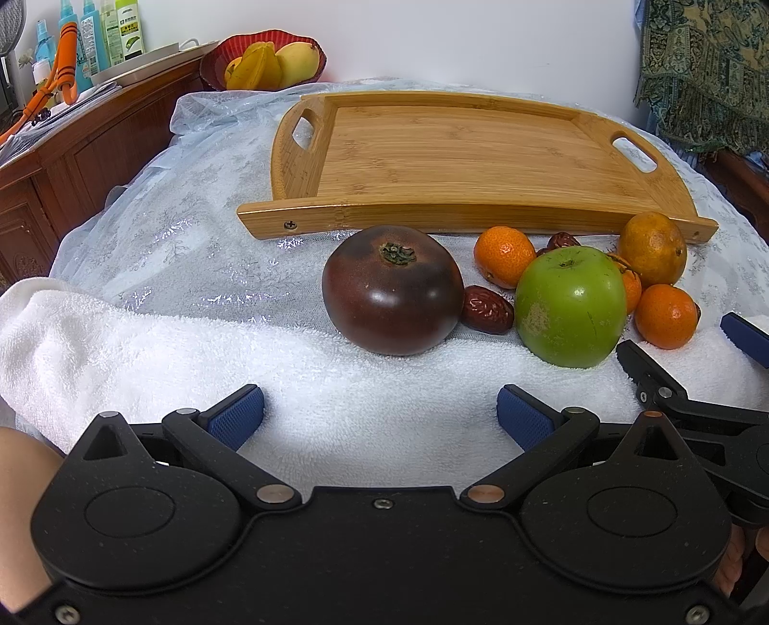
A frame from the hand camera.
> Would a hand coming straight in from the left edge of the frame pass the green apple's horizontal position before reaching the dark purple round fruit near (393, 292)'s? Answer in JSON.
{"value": "no"}
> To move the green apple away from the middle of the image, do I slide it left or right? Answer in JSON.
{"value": "right"}
